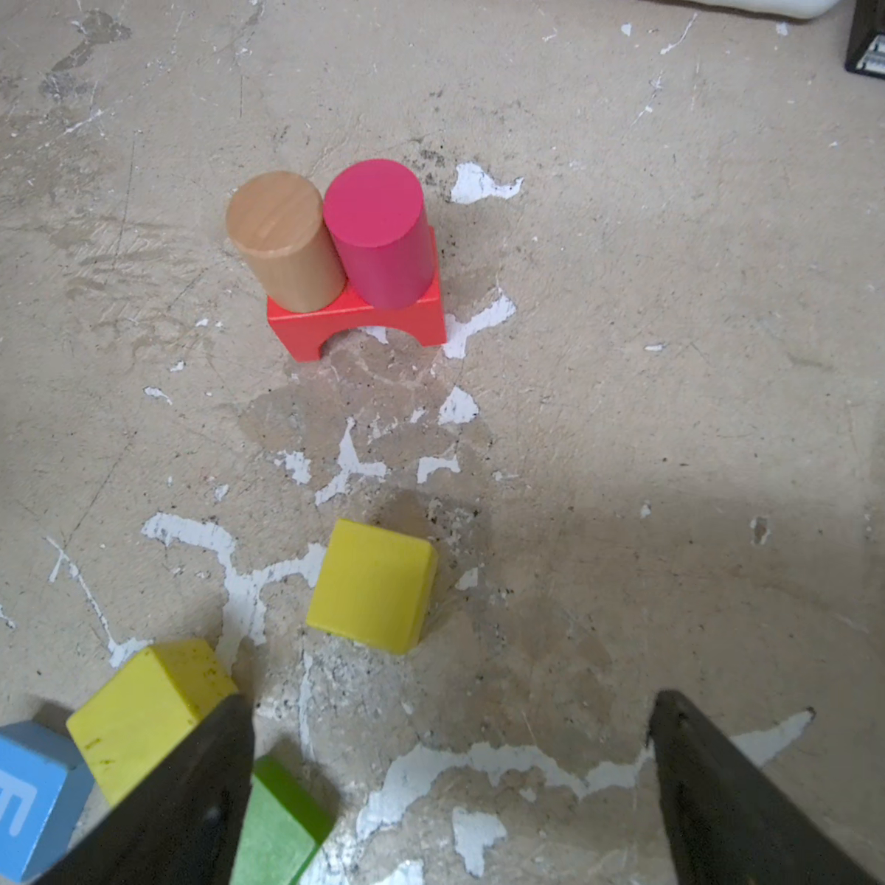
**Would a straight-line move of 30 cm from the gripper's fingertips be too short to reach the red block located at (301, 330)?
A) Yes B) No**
B)

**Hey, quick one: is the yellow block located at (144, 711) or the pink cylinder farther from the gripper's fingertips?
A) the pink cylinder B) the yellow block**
A)

